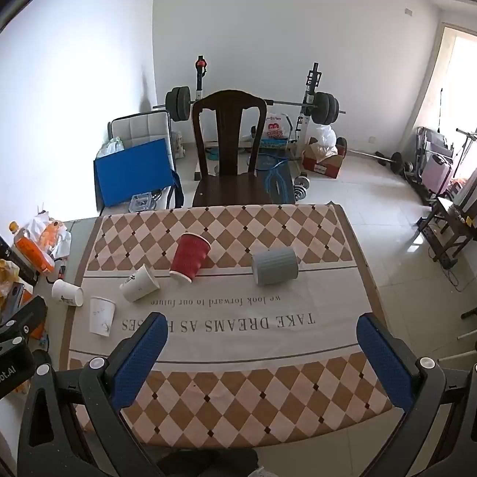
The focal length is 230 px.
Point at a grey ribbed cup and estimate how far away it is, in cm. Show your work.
Position in the image: (275, 266)
Edge pixels: (252, 269), (297, 262)
Size in the image = sqrt((297 - 252)^2 + (269 - 262)^2) = 46 px
Physical size ≈ 11.2 cm
Depth = focal length * physical size / size in the image = 230 * 11.2 / 46 = 56.0 cm
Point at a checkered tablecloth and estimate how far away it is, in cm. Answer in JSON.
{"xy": [257, 396], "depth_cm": 42.0}
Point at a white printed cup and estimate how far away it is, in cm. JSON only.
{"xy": [140, 283], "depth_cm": 49.1}
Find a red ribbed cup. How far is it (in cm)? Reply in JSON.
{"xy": [189, 257], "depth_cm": 54.2}
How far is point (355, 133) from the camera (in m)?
2.337
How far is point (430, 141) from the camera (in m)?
2.113
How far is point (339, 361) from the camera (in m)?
0.480
